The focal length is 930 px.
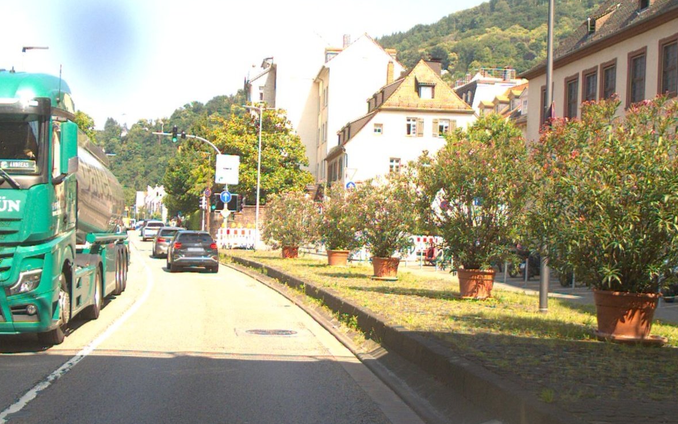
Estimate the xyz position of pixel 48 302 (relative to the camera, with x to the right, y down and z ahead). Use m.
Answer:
(-3.80, 1.13, 11.91)

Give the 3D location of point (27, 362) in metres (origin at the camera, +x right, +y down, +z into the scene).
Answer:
(-3.81, 1.76, 11.12)

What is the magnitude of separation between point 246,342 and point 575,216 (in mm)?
4994

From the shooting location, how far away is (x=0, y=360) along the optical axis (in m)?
11.3

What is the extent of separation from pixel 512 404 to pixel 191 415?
276cm

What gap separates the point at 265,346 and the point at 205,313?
497cm

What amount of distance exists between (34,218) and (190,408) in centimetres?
466

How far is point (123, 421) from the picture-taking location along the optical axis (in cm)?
768

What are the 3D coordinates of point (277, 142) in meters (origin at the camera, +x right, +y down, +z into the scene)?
(-4.83, -5.17, 72.82)

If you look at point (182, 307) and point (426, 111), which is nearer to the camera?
point (182, 307)

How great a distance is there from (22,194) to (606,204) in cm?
730

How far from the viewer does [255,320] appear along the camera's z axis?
17050mm

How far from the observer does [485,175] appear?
1784cm

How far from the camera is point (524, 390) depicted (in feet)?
23.2

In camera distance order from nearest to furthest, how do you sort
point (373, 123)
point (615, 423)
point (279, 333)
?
1. point (615, 423)
2. point (279, 333)
3. point (373, 123)

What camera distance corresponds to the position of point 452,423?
7.66m

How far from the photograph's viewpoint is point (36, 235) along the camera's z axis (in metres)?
11.8

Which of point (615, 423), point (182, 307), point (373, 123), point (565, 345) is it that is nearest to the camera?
point (615, 423)

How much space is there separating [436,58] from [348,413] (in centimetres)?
7027

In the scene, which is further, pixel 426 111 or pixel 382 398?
pixel 426 111

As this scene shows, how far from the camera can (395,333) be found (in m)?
12.0

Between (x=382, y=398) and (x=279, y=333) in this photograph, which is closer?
(x=382, y=398)

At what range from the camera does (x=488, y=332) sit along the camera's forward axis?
37.6ft
